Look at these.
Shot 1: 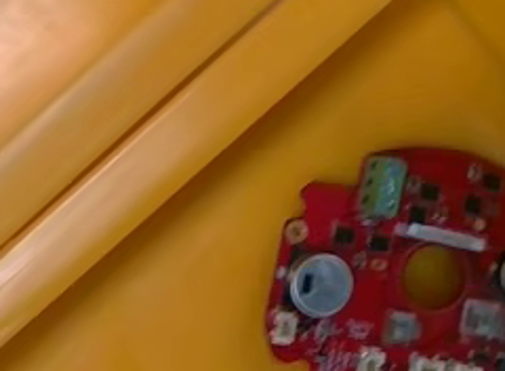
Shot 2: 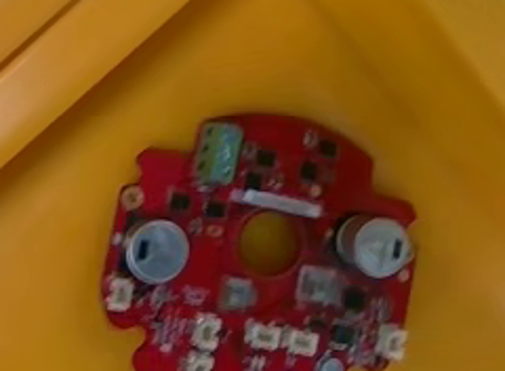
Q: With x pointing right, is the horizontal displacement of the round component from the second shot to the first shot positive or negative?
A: positive
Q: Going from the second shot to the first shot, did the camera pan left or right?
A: left
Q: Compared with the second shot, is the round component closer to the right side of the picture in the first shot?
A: yes
